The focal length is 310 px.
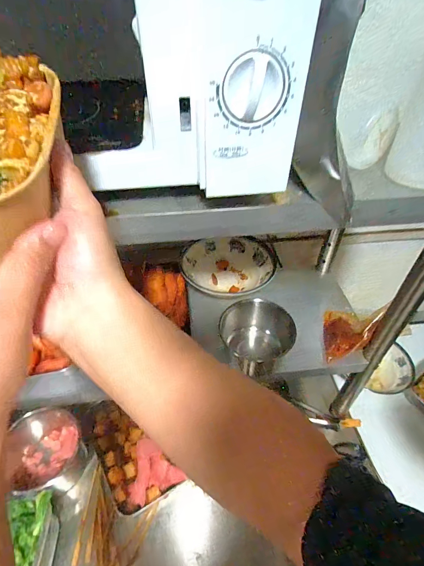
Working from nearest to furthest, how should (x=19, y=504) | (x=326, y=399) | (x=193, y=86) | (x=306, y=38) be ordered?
(x=306, y=38) → (x=193, y=86) → (x=19, y=504) → (x=326, y=399)

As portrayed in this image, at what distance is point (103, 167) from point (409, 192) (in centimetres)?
36.5

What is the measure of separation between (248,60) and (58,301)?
216 mm

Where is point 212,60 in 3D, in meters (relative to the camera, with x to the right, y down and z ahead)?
(0.001, -0.174, 0.247)

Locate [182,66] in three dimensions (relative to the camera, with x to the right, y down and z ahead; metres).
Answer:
(-0.023, -0.174, 0.253)

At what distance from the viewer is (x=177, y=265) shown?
641mm

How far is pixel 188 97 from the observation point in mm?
268

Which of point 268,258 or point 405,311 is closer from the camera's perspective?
point 405,311

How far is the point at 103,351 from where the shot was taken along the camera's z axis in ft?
0.669

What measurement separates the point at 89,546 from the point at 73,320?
639 mm

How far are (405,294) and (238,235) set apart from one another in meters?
0.396

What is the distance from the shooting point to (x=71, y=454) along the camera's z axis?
66.6 centimetres

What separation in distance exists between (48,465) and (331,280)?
2.446 ft

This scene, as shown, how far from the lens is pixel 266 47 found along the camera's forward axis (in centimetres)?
22.6

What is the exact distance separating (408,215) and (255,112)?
337mm

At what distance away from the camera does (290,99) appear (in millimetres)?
251

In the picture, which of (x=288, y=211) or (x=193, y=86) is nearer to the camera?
(x=193, y=86)

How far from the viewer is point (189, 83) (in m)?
0.261

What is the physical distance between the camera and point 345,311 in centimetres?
67.1

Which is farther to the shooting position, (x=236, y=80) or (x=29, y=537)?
(x=29, y=537)

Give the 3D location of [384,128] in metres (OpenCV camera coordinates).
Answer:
(0.204, -0.182, 0.371)

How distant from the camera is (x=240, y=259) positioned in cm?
76.7

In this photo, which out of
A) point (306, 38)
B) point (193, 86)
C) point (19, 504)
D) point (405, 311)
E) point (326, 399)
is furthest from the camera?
point (326, 399)
